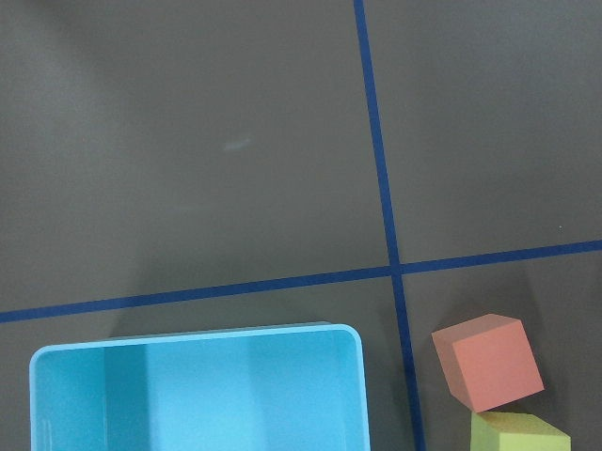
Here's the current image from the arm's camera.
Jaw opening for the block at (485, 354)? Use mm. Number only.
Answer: 81
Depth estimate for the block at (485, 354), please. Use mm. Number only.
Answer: 364
